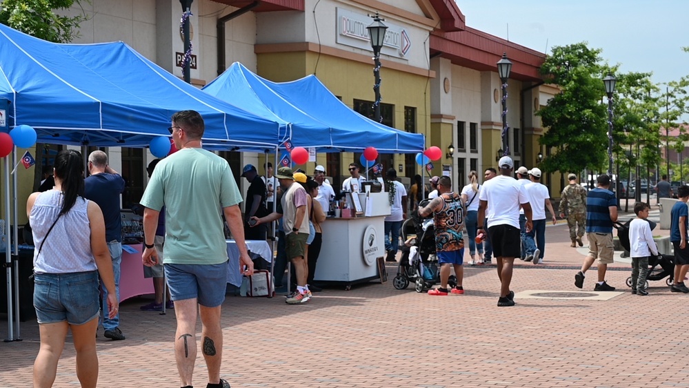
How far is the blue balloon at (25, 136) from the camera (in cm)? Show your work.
Endpoints: (9, 135), (37, 135)
True size ≈ 26.8 cm
Size in the image = 37 - 9 = 28 px
Focal length ≈ 990 px
Distance = focal length × true size / size in the image = 990 × 26.8 / 28 = 947.6 cm
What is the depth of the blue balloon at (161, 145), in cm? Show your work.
Endpoints: (148, 147), (171, 147)
True size ≈ 27.6 cm
Size in the image = 171 - 148 = 23 px
Distance = focal length × true size / size in the image = 990 × 27.6 / 23 = 1188.0 cm
